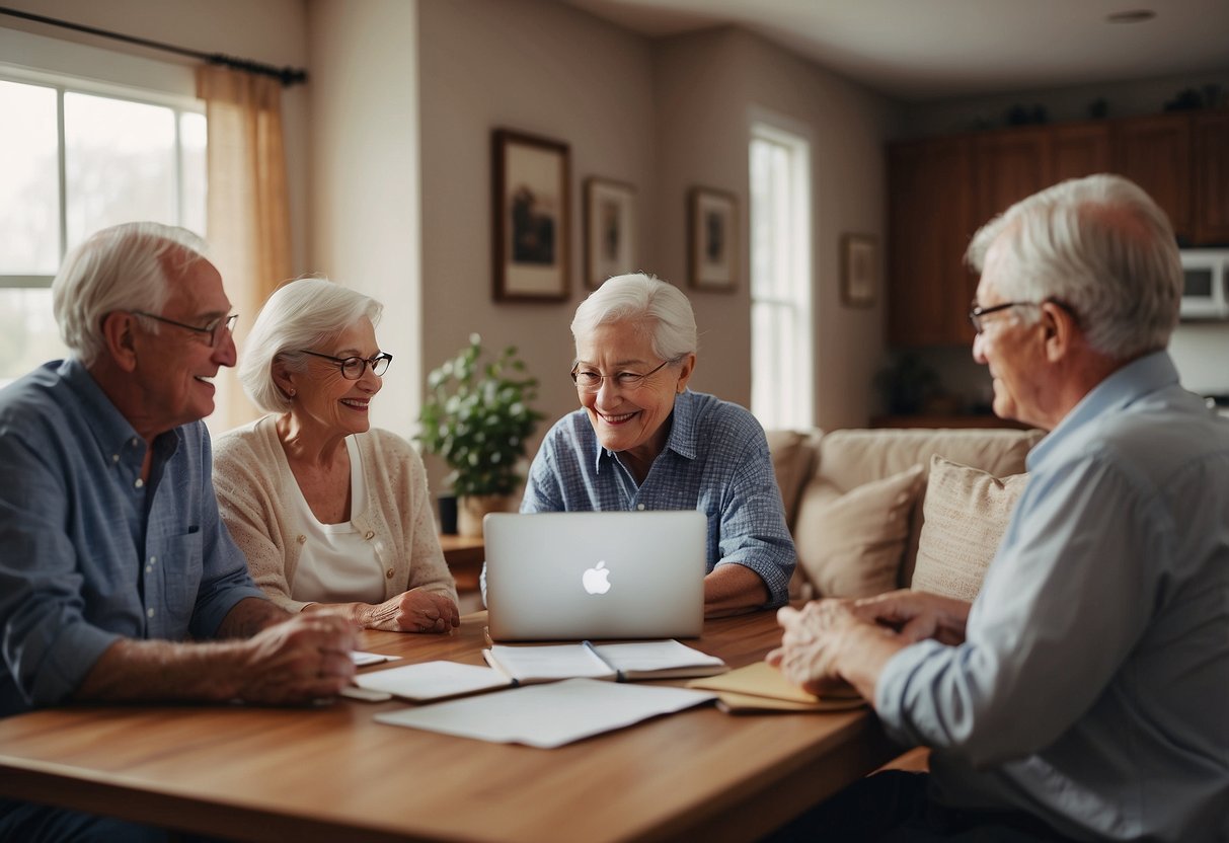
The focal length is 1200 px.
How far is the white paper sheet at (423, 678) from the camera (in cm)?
156.2
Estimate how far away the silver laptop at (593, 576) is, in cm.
179.2
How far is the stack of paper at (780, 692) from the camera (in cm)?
147.1
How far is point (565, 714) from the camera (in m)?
1.397
